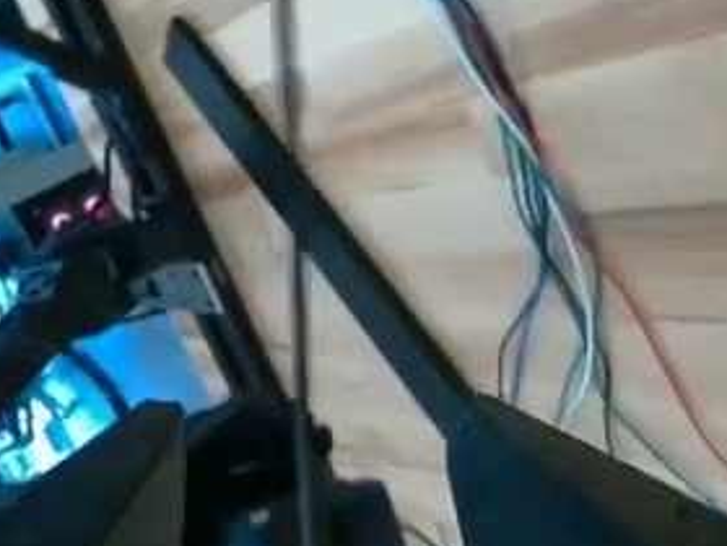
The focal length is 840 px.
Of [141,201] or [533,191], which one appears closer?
[533,191]

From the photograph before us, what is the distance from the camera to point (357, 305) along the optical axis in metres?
0.599

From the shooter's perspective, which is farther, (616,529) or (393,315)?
(393,315)

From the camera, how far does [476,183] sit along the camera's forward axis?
0.465 m

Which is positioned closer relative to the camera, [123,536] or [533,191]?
[123,536]

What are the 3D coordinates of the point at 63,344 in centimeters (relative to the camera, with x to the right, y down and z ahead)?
(-22.8, 5.4, 61.6)

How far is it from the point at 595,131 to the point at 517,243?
0.286 feet

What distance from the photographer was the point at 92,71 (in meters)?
0.677

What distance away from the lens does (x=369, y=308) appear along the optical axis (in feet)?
1.931

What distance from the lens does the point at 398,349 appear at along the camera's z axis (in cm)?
58.5

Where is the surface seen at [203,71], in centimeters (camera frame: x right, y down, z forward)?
(-11.6, -14.5, 59.8)

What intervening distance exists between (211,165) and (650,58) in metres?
0.396

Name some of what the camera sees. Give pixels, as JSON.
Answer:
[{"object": "tie", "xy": [297, 336]}]

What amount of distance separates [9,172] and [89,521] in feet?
8.340

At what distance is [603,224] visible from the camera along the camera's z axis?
41.8 centimetres

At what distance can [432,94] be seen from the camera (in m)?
0.457

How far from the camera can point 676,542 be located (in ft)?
0.231

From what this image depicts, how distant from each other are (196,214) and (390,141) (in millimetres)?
286
